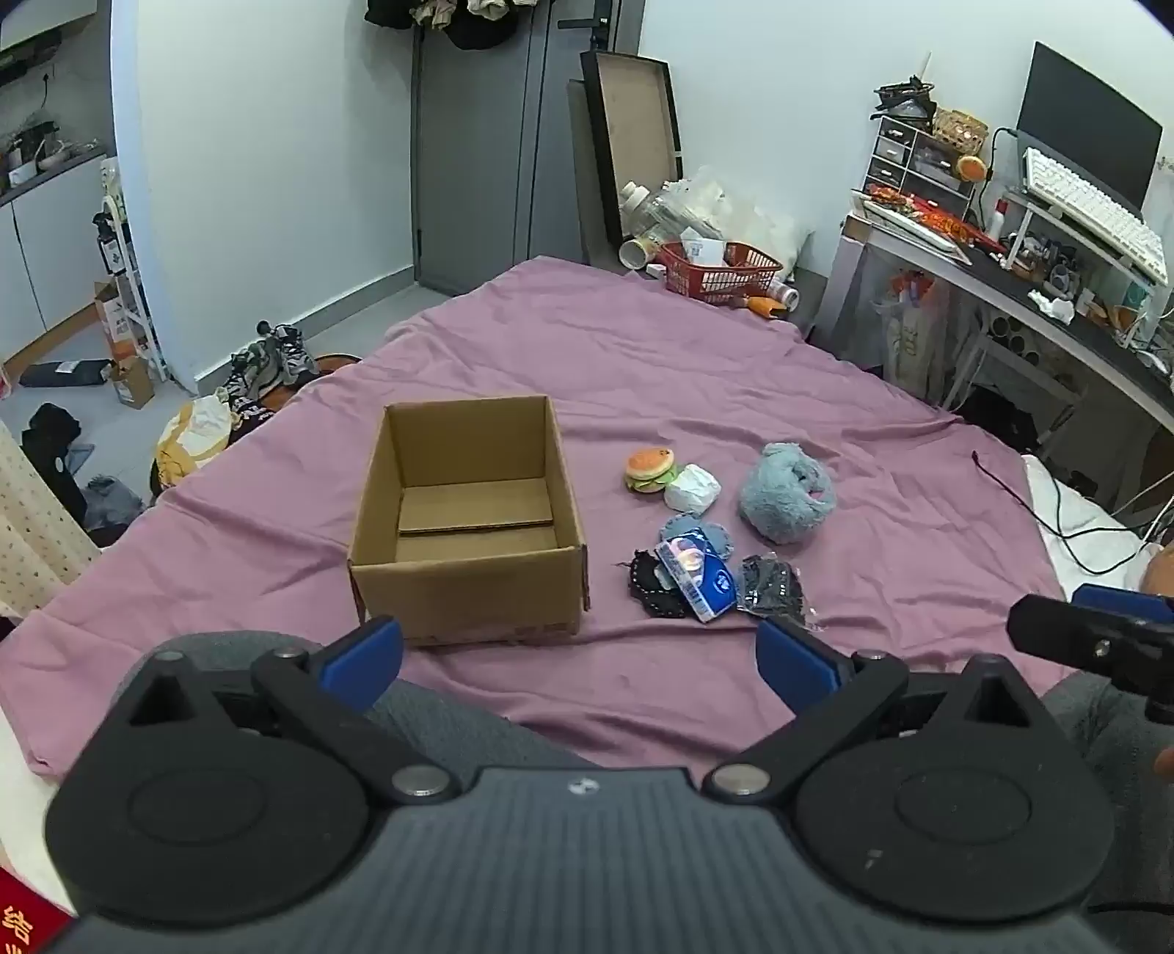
<question>Width across the burger-shaped plush seen at (x=650, y=472), please.
A) 8.7cm
B) 2.6cm
C) 4.8cm
D) 1.4cm</question>
<answer>C)</answer>
<question>Between the purple bedsheet seen at (x=923, y=558) and the cardboard box seen at (x=515, y=564), how far is it?
A) 77.1cm
B) 41.0cm</question>
<answer>B)</answer>
